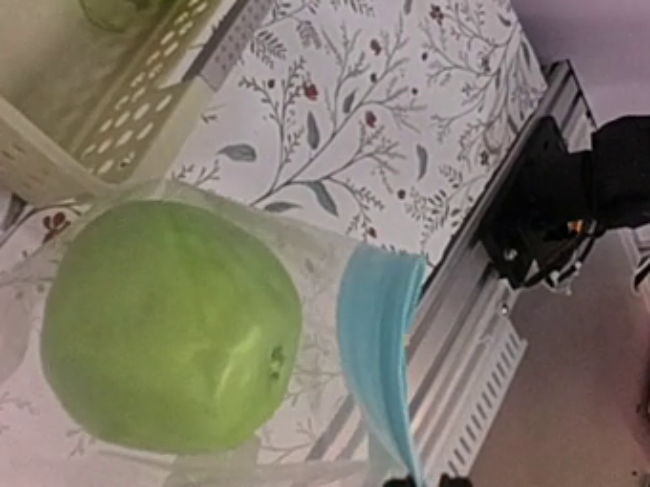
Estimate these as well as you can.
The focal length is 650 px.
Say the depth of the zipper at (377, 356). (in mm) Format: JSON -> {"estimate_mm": 102}
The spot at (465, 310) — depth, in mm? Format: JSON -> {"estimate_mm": 490}
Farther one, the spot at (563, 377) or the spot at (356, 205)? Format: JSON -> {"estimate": "spot at (563, 377)"}
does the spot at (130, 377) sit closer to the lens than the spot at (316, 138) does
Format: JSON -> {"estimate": true}
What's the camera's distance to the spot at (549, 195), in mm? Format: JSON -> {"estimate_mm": 539}
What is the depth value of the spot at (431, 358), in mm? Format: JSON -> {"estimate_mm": 452}
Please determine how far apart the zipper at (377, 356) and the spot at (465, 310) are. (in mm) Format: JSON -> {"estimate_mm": 402}
